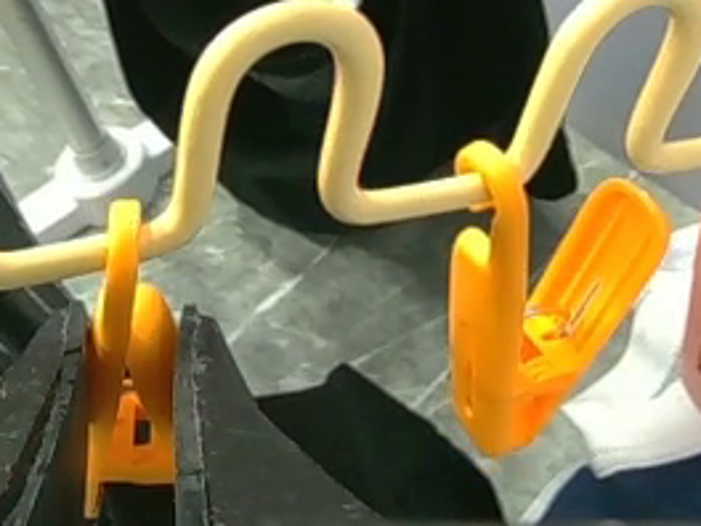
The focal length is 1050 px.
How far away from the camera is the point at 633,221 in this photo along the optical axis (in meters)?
0.173

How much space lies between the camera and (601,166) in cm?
56.4

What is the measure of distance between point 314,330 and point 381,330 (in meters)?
0.034

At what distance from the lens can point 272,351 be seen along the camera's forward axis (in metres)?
0.543

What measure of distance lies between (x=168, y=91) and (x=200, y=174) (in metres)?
0.317

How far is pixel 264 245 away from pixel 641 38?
219 mm

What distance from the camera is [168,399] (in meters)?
0.139

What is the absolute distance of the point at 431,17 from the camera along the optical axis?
426 millimetres

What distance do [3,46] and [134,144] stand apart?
0.196 m

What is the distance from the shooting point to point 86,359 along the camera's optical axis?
0.124m

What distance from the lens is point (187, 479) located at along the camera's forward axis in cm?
8.8

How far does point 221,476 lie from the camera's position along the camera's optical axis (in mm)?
87

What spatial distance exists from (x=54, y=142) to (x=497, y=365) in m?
0.550

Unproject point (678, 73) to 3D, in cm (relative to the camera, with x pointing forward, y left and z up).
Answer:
(17.3, -5.1, 3.0)

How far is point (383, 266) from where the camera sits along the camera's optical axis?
1.845ft

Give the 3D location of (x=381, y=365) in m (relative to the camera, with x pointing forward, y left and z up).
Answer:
(0.526, -0.013, -0.050)

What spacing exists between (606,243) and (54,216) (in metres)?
0.482

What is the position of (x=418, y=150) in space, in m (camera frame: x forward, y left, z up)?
(0.479, -0.029, 0.051)
